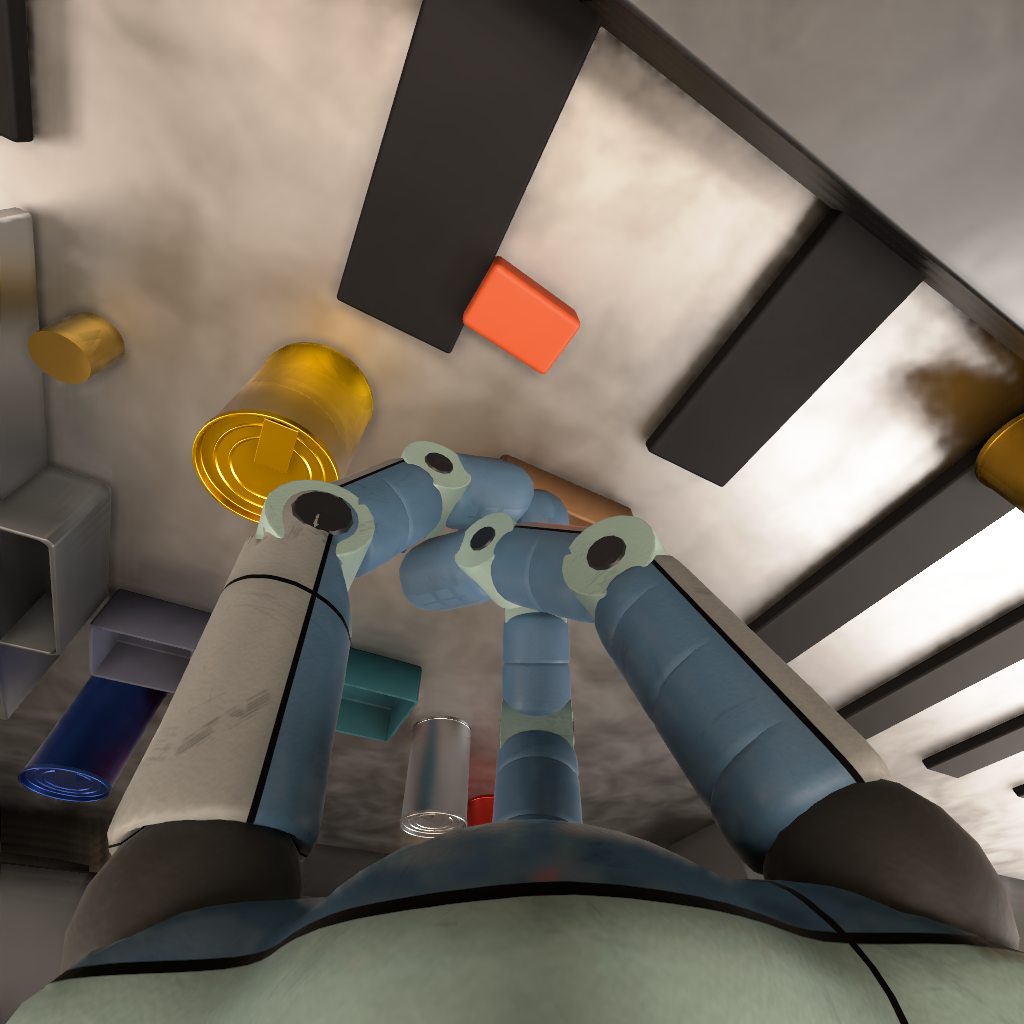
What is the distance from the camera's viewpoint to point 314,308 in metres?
0.250

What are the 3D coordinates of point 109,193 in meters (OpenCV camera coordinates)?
(-0.178, -0.141, 0.218)

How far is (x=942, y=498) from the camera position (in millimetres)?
321

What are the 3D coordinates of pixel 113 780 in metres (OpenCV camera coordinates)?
(-0.318, 0.214, 0.393)

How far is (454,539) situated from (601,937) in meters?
0.094

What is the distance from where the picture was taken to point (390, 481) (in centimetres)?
9.6

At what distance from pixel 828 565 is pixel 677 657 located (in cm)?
37.4

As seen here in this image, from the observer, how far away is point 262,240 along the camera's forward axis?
0.230 m

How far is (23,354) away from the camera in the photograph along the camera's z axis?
24.8 centimetres

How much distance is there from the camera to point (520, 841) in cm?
3.0

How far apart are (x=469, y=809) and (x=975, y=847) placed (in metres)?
0.680

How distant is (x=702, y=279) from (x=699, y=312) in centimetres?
1.6

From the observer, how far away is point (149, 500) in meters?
0.323

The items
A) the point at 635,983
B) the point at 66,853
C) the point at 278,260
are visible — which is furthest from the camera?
the point at 66,853

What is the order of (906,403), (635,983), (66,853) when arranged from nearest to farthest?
1. (635,983)
2. (906,403)
3. (66,853)

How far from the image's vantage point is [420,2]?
0.183 meters

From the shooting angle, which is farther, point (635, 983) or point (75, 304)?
point (75, 304)

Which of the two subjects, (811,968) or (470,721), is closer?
(811,968)

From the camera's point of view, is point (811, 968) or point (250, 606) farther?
point (250, 606)

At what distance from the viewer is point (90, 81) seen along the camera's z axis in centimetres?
19.4

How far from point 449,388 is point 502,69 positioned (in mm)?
138

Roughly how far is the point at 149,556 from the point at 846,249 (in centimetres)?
46.1

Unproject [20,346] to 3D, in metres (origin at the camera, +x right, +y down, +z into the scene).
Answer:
(-0.244, -0.082, 0.244)
